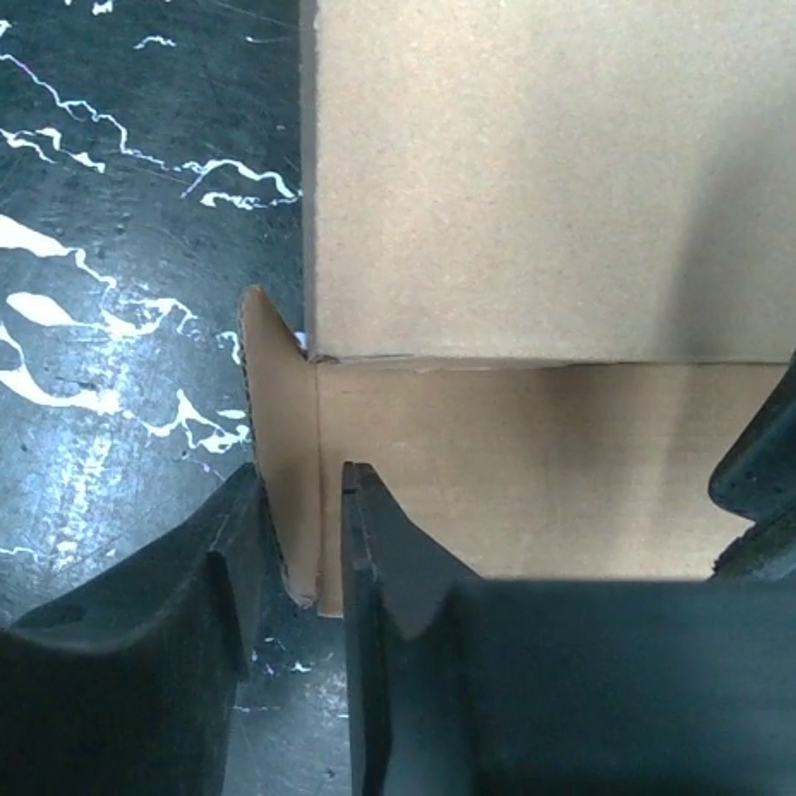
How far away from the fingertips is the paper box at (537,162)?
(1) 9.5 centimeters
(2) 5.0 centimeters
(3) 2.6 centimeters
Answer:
1
